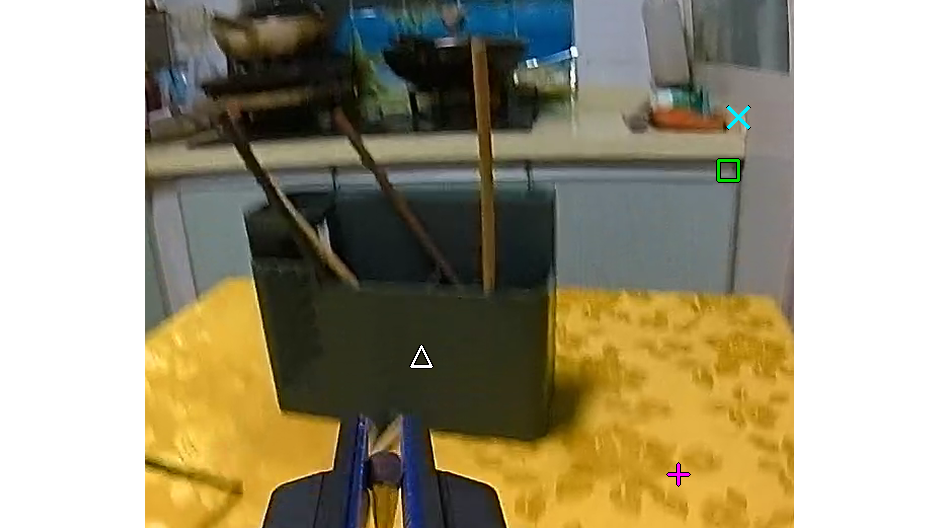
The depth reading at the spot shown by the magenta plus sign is 0.376m.
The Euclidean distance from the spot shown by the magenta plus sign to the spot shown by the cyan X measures 0.838m.
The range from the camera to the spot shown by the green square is 1.032m.
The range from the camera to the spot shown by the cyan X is 1.028m.
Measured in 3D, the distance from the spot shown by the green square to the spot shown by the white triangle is 0.821m.
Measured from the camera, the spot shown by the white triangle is 0.415m away.
